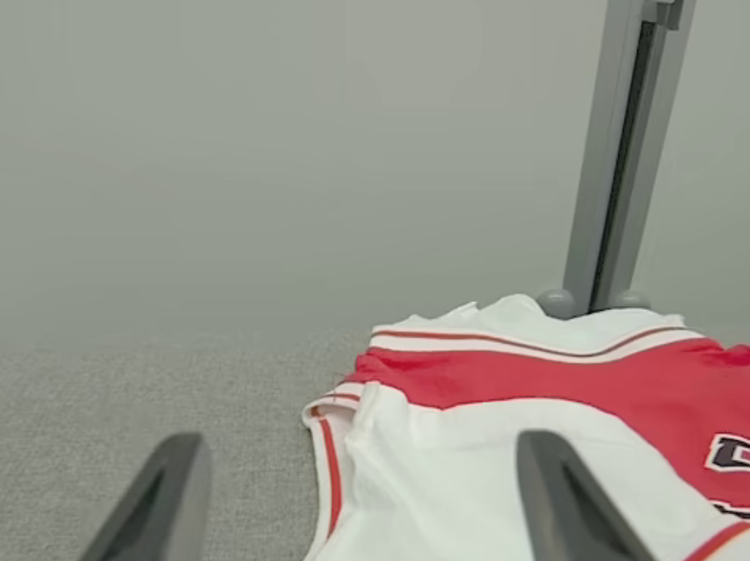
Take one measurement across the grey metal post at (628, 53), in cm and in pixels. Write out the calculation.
Real size ≈ 6.9 cm
Edge pixels: (600, 48), (680, 64)
Size in the image = √((680 - 600)² + (64 - 48)²) = 82 px
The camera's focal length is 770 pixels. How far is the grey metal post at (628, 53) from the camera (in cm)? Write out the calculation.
Distance from the camera = focal length × real size / size in the image = 770 × 6.9 / 82 = 64.8 cm
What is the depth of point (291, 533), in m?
0.26
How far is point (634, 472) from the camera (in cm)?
24.9
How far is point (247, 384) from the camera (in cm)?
34.8
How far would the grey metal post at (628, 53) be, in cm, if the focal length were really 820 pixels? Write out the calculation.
Distance from the camera = focal length × real size / size in the image = 820 × 6.9 / 82 = 69.0 cm
